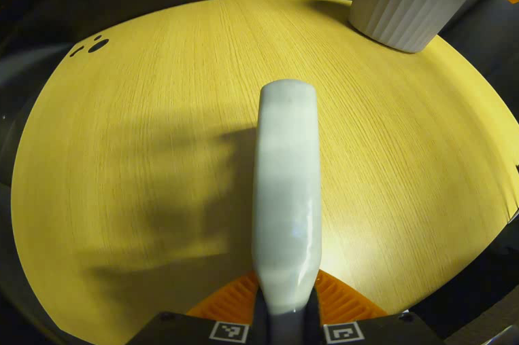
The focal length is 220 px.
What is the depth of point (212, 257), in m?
0.15
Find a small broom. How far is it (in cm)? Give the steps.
Pixel: (288, 187)
Edges: (252, 245), (321, 245)
Size in the image = 321 − 252 = 69 px
Physical size ≈ 3.0 cm
Depth = focal length × physical size / size in the image = 220 × 3.0 / 69 = 9.6 cm
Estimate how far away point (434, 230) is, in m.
0.18
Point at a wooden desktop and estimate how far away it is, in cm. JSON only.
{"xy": [135, 147], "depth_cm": 16.9}
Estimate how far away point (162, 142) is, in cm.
17.5
